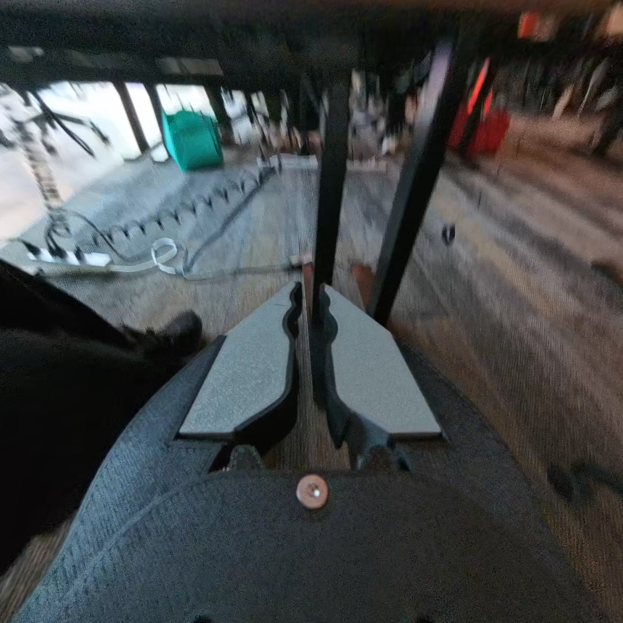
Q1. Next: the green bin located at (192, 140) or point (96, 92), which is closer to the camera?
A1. The green bin located at (192, 140) is the nearer one.

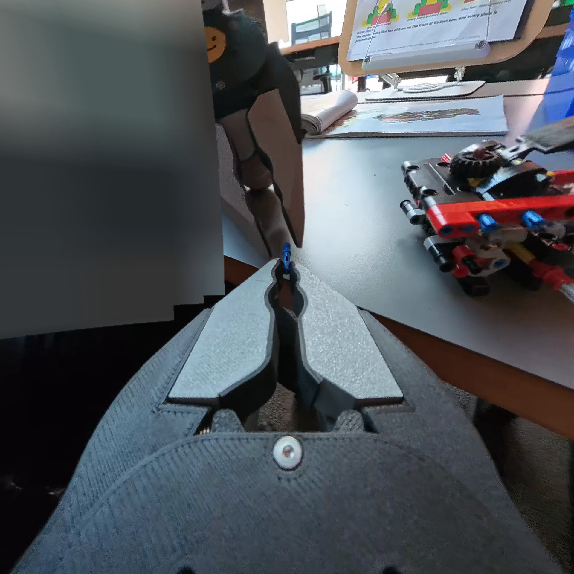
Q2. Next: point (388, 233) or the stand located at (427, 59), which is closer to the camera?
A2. Point (388, 233) is the nearer one.

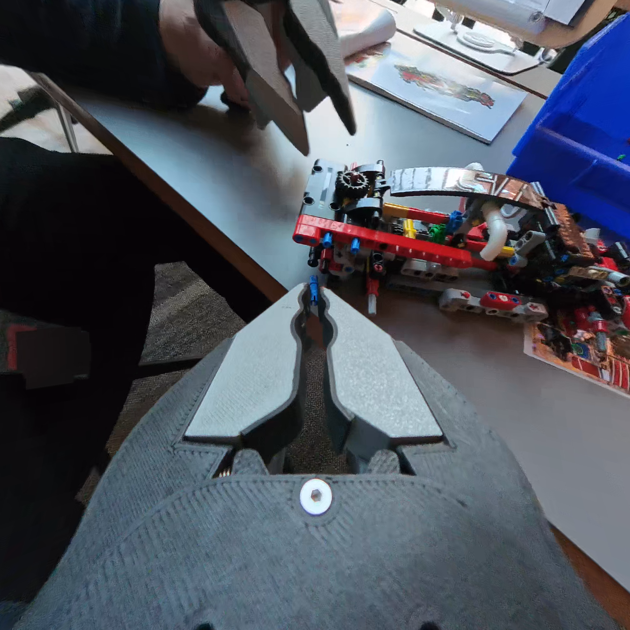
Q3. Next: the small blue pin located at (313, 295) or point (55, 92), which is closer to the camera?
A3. The small blue pin located at (313, 295) is the nearer one.

